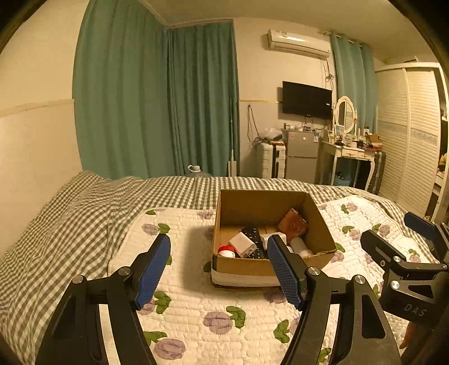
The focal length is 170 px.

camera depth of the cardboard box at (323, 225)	295 millimeters.
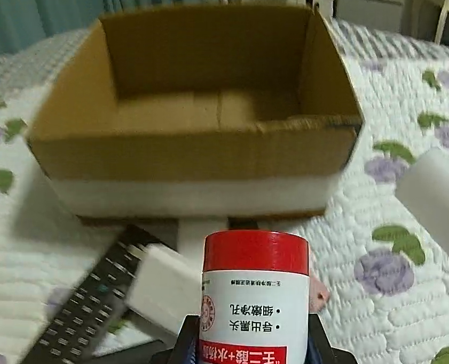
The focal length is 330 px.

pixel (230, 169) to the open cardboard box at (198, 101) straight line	181 millimeters.
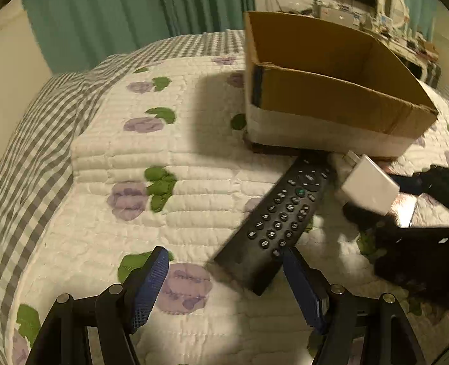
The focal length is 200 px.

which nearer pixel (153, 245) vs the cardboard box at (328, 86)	The cardboard box at (328, 86).
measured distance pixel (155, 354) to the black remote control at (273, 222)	132 millimeters.
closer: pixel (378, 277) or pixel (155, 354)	Pixel (155, 354).
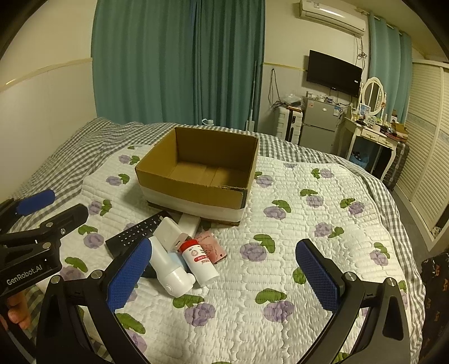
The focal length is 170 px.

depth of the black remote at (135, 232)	294 millimeters.
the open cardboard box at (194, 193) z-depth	292 millimeters.
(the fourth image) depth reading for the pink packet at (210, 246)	301 millimeters.
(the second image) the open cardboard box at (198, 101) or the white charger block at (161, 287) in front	The white charger block.
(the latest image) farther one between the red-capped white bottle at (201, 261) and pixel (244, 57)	Pixel (244, 57).
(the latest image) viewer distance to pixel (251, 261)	277 millimeters.
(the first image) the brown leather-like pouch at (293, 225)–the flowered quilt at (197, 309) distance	285 millimeters.
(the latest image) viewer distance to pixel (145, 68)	1142 millimeters.
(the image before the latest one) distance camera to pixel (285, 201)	157 millimeters.
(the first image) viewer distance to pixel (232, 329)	209 millimeters.
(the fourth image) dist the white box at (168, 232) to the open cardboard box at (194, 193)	85 millimeters.
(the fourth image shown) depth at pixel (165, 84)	1495 millimeters.
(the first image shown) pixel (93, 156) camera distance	903 millimeters.
